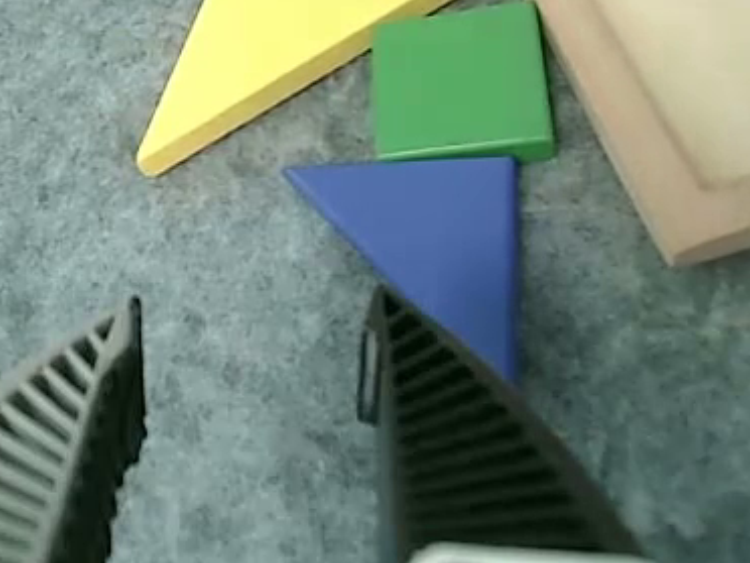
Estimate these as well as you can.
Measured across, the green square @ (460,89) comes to 3.3cm.
